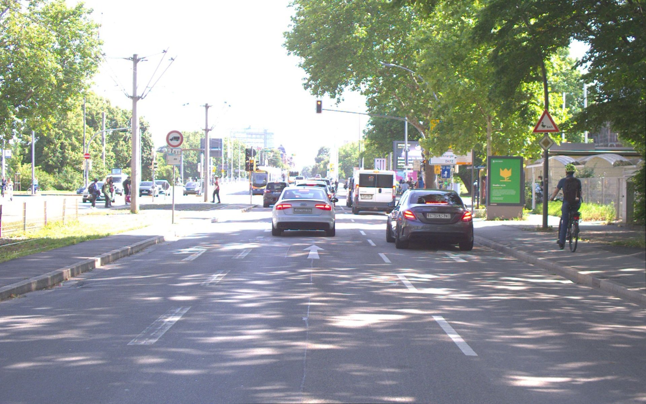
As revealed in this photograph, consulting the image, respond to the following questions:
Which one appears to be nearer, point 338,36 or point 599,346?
point 599,346

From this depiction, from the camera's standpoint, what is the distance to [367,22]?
2557 inches

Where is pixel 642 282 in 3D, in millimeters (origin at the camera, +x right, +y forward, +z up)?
(4953, 17780, -1295)

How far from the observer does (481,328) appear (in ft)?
41.4

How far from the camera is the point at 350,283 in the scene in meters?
17.7

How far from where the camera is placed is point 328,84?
231 ft

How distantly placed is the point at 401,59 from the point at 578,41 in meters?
28.7

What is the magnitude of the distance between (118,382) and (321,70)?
2614 inches

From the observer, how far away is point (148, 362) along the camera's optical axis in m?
9.82

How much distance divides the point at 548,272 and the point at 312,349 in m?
11.5

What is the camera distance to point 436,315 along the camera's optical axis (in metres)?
13.6

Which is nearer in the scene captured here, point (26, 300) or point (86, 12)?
point (26, 300)

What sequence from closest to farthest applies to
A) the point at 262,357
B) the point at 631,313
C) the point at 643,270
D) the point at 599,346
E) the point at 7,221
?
1. the point at 262,357
2. the point at 599,346
3. the point at 631,313
4. the point at 643,270
5. the point at 7,221

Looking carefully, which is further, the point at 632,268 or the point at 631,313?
the point at 632,268

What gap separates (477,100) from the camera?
156 ft

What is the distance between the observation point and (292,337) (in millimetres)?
11469

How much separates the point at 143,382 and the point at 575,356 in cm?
421

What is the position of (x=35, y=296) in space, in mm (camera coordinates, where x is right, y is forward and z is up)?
(-4008, 16215, -1374)

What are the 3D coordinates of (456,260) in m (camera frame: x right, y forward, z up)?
(2.84, 24.15, -1.29)

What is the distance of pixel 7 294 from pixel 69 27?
65973mm

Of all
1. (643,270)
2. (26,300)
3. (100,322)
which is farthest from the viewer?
(643,270)

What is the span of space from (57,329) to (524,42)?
27.8 meters

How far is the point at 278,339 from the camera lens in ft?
36.9
